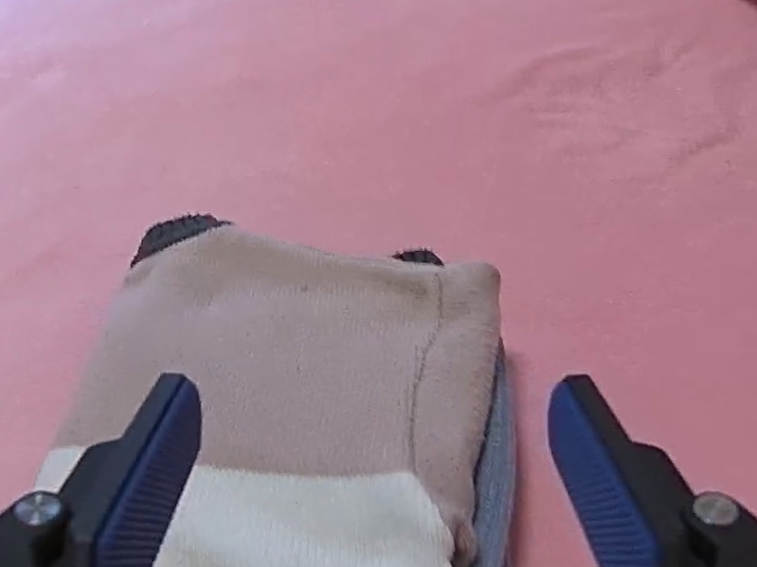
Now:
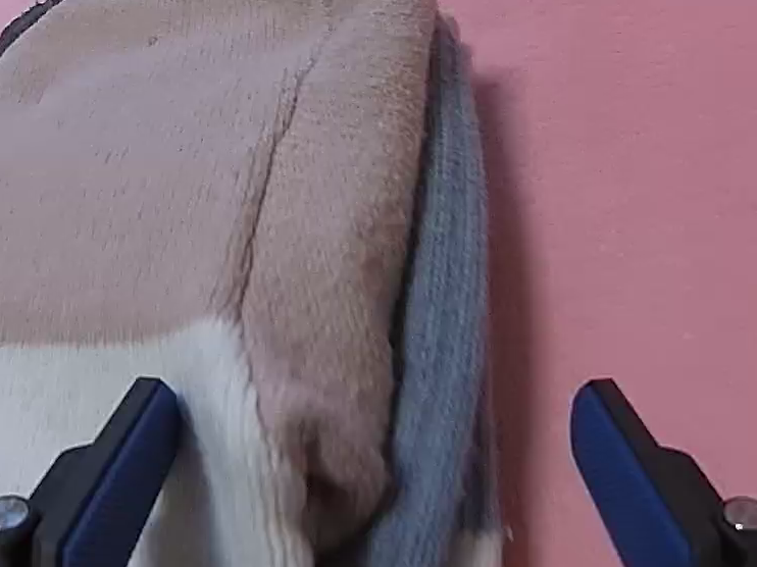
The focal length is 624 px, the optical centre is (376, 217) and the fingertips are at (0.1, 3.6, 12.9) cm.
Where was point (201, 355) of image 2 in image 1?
[401, 488]
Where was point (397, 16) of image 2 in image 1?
[486, 332]
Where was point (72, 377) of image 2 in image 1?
[298, 493]
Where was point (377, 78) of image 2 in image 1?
[475, 367]
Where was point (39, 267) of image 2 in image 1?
[260, 428]
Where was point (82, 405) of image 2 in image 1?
[306, 510]
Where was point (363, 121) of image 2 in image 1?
[466, 387]
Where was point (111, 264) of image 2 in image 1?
[320, 436]
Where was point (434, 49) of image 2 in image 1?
[498, 349]
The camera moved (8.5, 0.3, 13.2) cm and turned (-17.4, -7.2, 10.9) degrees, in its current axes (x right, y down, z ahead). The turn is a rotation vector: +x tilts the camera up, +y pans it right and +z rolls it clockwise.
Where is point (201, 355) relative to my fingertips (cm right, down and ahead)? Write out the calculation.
Same point in image 1: (401, 488)
Lens distortion: large, but it has little effect on this depth
With the camera's turn undone = (401, 488) rotated by (17.4, 7.2, -10.9) degrees = (506, 271)
Disparity in x = 506 − 201 = 305 px
Pixels from centre = 506 − 376 = 130 px
Depth = (focal length × move right − pixels from centre × move ahead) ÷ disparity = (624 × 8.5 − 130 × 13.2) ÷ 305 = (5304 − 1716) ÷ 305 = 3588 ÷ 305 = 11.8 cm
Right of the camera ≈ -3.4 cm
Down from the camera ≈ 2.7 cm
Offset = (right, down, depth) − fingertips = (-3.4, 2.7, 11.8) − (0.1, 3.6, 12.9) = (-3.5, -0.9, -1.1) cm
If I closed now, would that point be between the fingertips? maybe
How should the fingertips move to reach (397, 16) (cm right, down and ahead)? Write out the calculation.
Same point in image 1: (486, 332)
Lens distortion: small
With the camera's turn undone = (486, 332) rotated by (17.4, 7.2, -10.9) degrees = (571, 111)
Disparity in x = 571 − 397 = 174 px
Pixels from centre = 571 − 376 = 195 px
Depth = (focal length × move right − pixels from centre × move ahead) ÷ disparity = (624 × 8.5 − 195 × 13.2) ÷ 174 = (5304 − 2574) ÷ 174 = 2730 ÷ 174 = 15.7 cm
Right of the camera ≈ 0.6 cm
Down from the camera ≈ -5.2 cm
Offset = (right, down, depth) − fingertips = (0.6, -5.2, 15.7) − (0.1, 3.6, 12.9) = (0.5, -8.8, 2.8) cm
If I closed now, would that point be between the fingertips? no
